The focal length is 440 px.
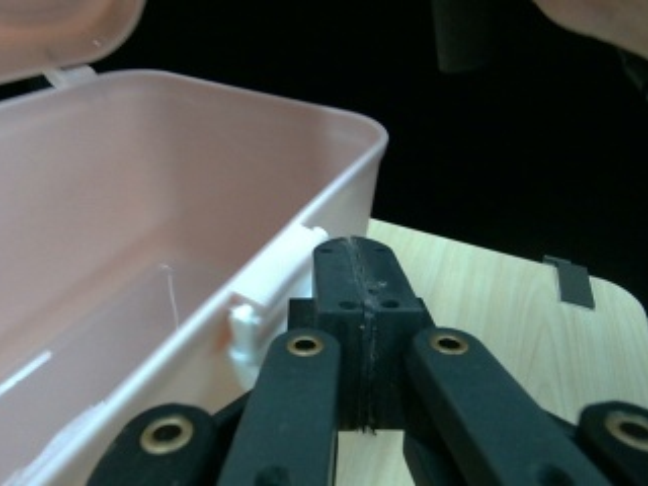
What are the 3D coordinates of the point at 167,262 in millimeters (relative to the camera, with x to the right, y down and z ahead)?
(-110, 13, 305)

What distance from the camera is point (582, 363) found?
26.3cm

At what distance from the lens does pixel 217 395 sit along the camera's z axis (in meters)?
0.098

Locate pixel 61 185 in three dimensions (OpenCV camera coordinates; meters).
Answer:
(-0.136, -0.030, 0.224)

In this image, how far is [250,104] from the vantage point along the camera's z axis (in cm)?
22.0

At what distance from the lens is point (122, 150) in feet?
0.832

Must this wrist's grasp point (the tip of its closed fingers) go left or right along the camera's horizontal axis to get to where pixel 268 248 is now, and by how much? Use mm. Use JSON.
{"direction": "left", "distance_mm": 21}

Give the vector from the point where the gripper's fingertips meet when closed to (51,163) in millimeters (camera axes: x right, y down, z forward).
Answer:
(-143, -47, 102)

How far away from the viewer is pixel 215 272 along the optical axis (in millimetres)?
303

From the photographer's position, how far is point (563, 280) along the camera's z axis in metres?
0.322

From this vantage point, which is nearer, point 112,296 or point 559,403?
point 559,403

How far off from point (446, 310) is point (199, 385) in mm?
216

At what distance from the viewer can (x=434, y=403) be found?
0.201ft

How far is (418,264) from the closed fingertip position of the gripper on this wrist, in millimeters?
224

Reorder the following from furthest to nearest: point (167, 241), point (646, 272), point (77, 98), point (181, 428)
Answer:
point (646, 272) > point (167, 241) > point (77, 98) > point (181, 428)

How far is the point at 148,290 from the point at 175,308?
2.5 centimetres

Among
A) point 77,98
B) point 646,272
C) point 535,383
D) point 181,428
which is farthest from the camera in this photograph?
point 646,272

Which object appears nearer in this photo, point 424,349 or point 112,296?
point 424,349

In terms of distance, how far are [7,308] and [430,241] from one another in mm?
281

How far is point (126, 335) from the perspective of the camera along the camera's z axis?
0.253 m

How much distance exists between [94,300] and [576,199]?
2.392 ft

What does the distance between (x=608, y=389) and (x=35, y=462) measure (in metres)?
0.294

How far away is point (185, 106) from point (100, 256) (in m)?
0.106

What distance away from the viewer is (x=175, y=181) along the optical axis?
0.274 metres

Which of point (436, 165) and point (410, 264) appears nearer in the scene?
point (410, 264)

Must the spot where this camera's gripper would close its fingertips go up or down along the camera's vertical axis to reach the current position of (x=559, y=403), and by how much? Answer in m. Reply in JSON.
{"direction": "down", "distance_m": 0.080}

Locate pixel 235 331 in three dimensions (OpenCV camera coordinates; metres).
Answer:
(-0.021, 0.021, 0.105)
